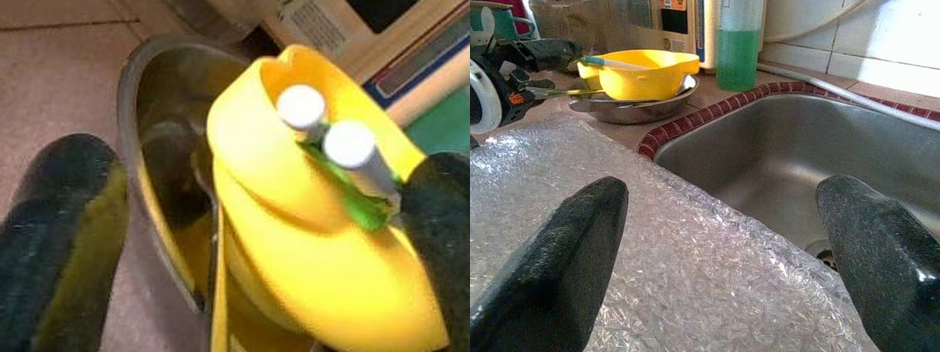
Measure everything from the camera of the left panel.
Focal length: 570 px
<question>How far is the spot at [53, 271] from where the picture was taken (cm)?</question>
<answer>6.5 centimeters</answer>
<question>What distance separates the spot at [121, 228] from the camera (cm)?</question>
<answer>9.4 centimeters</answer>
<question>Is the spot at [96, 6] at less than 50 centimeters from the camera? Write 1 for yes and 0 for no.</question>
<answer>1</answer>
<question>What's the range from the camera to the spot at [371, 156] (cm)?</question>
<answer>8.7 centimeters</answer>
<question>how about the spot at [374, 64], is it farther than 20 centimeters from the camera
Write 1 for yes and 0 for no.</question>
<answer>1</answer>
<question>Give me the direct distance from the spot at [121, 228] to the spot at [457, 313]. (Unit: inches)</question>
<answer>2.1 inches</answer>
